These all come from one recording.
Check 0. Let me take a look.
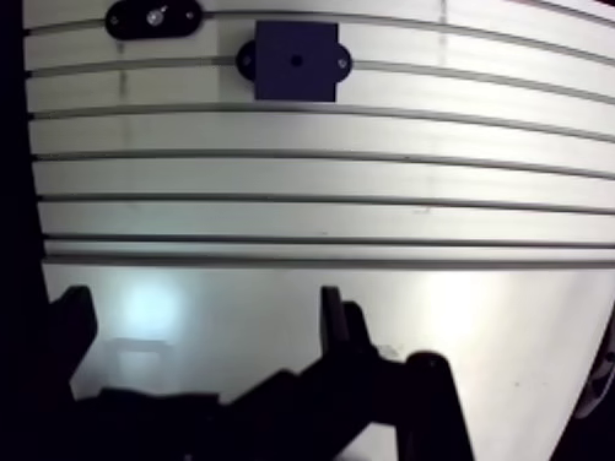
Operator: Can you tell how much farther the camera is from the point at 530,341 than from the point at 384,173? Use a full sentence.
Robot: The point at 530,341 is farther from the camera than the point at 384,173 by 3.3in.
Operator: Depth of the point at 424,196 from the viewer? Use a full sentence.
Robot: The distance from the camera to the point at 424,196 is 21.0in.
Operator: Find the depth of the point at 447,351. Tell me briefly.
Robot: The depth of the point at 447,351 is 23.6in.
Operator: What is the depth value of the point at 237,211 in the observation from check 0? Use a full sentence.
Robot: The camera is separated from the point at 237,211 in the observation from check 0 by 20.6in.
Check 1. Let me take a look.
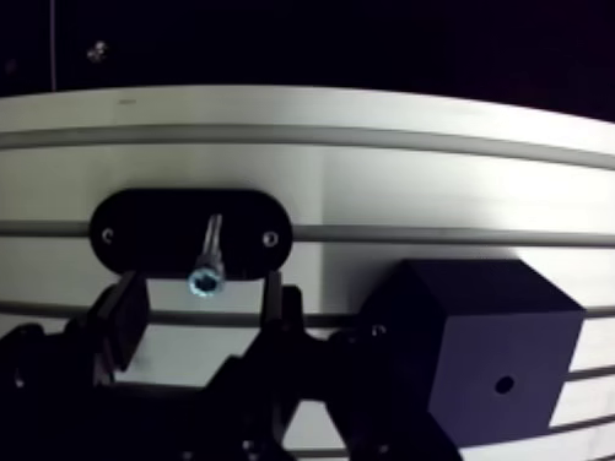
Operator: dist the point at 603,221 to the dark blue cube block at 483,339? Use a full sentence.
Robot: The distance separating the point at 603,221 and the dark blue cube block at 483,339 is roughly 5.5in.
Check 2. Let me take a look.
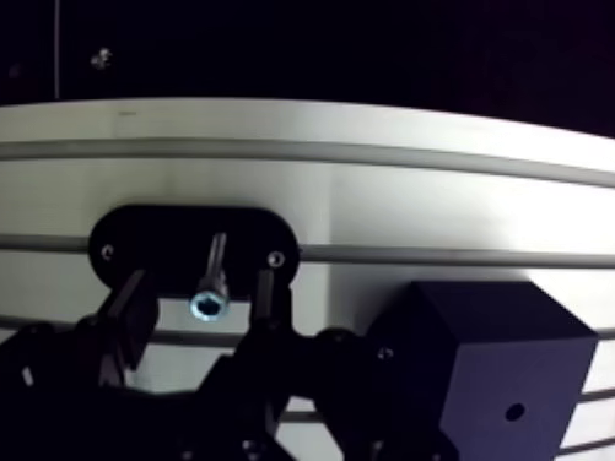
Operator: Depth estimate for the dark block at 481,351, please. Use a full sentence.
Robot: The camera is separated from the dark block at 481,351 by 6.8in.
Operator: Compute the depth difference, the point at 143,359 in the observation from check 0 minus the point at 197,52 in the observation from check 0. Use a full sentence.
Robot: The depth of the point at 143,359 in the observation from check 0 minus the depth of the point at 197,52 in the observation from check 0 comes out to 4.5in.
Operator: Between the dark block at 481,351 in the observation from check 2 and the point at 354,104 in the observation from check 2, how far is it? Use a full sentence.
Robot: The vector from the point at 354,104 in the observation from check 2 to the dark block at 481,351 in the observation from check 2 has a length of 4.9in.
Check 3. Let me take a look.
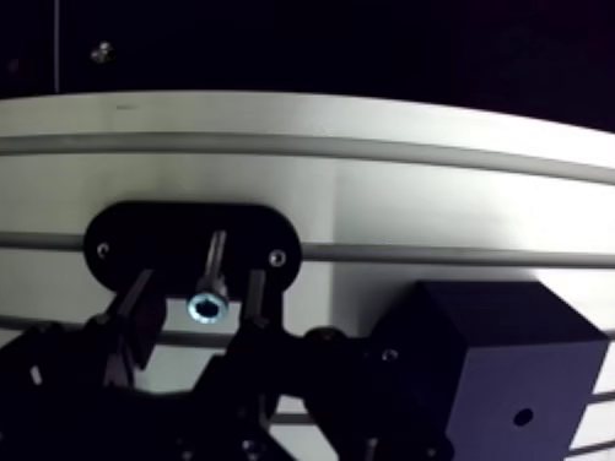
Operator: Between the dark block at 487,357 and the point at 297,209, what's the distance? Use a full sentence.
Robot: Taking depth into account, the dark block at 487,357 and the point at 297,209 are 4.2in apart.
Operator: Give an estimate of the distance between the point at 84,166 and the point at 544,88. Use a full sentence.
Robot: The segment joining the point at 84,166 and the point at 544,88 has a length of 9.1in.
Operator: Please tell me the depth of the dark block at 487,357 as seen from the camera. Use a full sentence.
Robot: From where the picture was taken, the dark block at 487,357 is about 6.5in away.
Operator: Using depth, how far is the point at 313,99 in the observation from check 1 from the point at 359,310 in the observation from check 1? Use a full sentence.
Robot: The distance from the point at 313,99 in the observation from check 1 to the point at 359,310 in the observation from check 1 is 4.5in.
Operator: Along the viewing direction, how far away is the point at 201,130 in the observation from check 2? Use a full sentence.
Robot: Along the camera's viewing axis, the point at 201,130 in the observation from check 2 is 8.4in out.
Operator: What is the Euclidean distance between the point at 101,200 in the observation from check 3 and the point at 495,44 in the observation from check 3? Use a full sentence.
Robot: The estimated distance from the point at 495,44 in the observation from check 3 to the point at 101,200 in the observation from check 3 is 8.1in.
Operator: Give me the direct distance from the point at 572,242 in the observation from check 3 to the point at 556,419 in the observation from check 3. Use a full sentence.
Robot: The segment joining the point at 572,242 in the observation from check 3 and the point at 556,419 in the observation from check 3 has a length of 4.0in.
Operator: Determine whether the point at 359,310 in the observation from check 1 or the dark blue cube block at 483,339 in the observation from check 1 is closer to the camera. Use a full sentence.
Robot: Between the point at 359,310 in the observation from check 1 and the dark blue cube block at 483,339 in the observation from check 1, the one closer to the camera is the dark blue cube block at 483,339 in the observation from check 1.
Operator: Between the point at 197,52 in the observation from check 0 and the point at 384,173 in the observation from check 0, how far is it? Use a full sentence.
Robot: The estimated distance from the point at 197,52 in the observation from check 0 to the point at 384,173 in the observation from check 0 is 9.6in.
